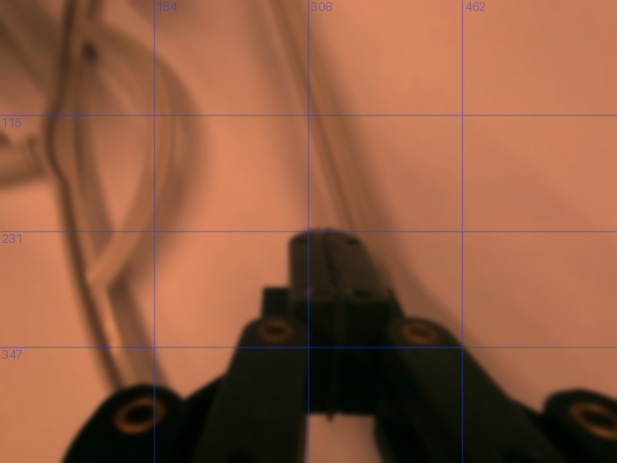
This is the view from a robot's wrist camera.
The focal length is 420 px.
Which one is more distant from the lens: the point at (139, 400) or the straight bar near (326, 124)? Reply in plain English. For the point at (139, 400) versus the straight bar near (326, 124), the deeper object is the straight bar near (326, 124).
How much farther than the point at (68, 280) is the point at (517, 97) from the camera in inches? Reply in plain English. The depth of the point at (517, 97) exceeds that of the point at (68, 280) by 1.0 in.
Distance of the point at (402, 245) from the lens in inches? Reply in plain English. The point at (402, 245) has a depth from the camera of 5.9 in.
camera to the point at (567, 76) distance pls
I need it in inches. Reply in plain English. From the lens, the point at (567, 76) is about 6.8 in away.
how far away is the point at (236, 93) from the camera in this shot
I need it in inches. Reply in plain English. The estimated depth of the point at (236, 93) from the camera is 6.7 in.
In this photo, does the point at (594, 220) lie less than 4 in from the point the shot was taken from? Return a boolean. false
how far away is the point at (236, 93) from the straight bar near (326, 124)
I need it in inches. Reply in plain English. The straight bar near (326, 124) and the point at (236, 93) are 1.6 in apart.
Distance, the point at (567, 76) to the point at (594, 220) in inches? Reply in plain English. The distance from the point at (567, 76) to the point at (594, 220) is 2.4 in.
